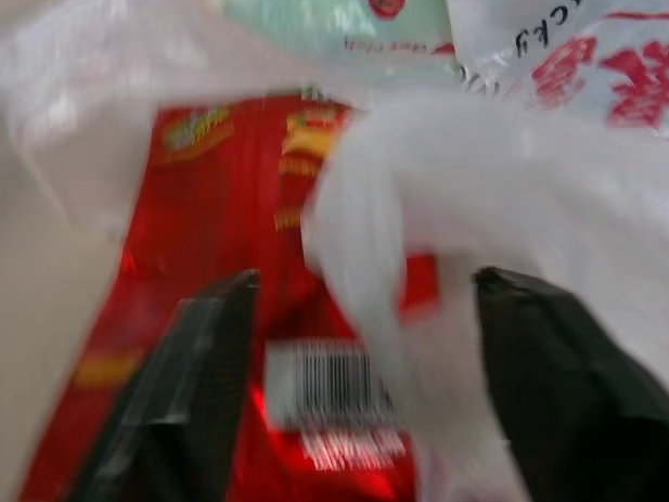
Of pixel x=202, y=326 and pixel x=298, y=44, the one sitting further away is pixel x=298, y=44.
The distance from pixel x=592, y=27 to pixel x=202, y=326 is 19.7 centimeters.
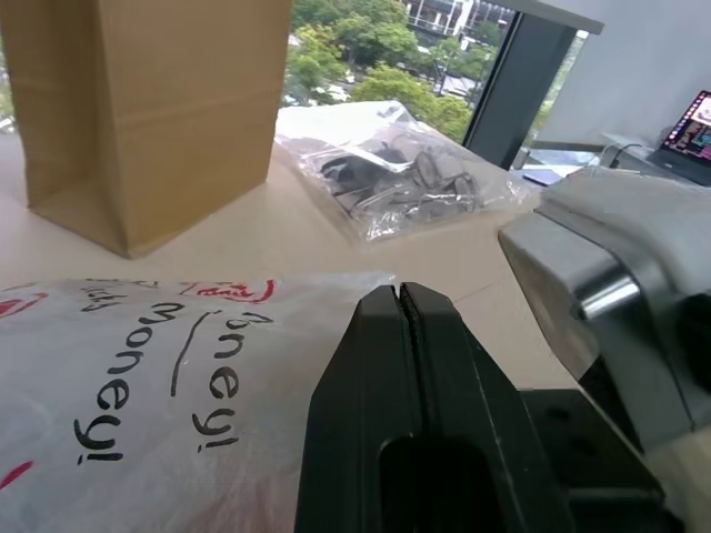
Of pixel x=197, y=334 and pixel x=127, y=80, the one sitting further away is pixel x=127, y=80.
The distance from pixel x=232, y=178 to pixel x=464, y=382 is 37.7 centimeters.
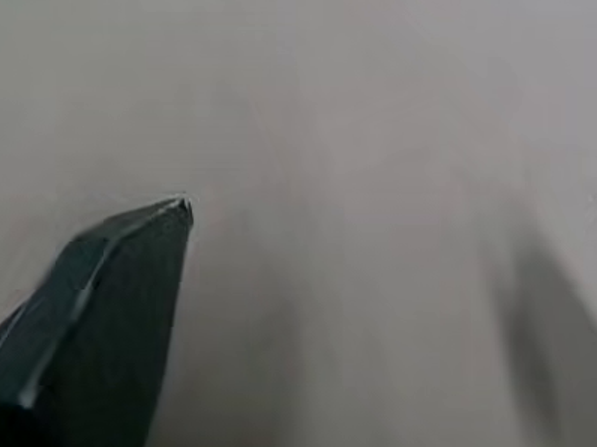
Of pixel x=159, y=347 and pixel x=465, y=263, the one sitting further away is pixel x=465, y=263.
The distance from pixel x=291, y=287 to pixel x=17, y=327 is 5.0 centimeters.
